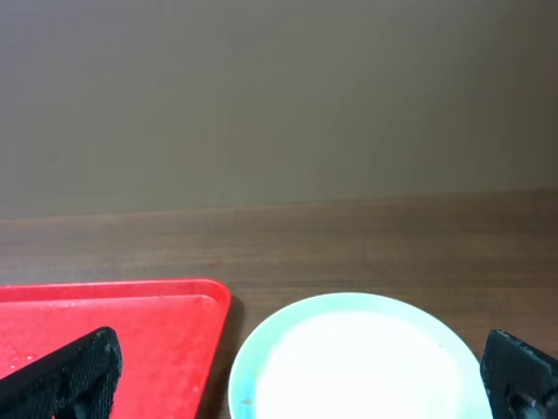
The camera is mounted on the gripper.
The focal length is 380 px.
depth order point (450, 282) vs point (65, 233) - farther: Point (65, 233).
spatial distance point (206, 91) to point (333, 55): 189mm.
point (557, 49) to point (398, 384) dist: 479mm.
closest between point (85, 201) and point (557, 49): Point (557, 49).
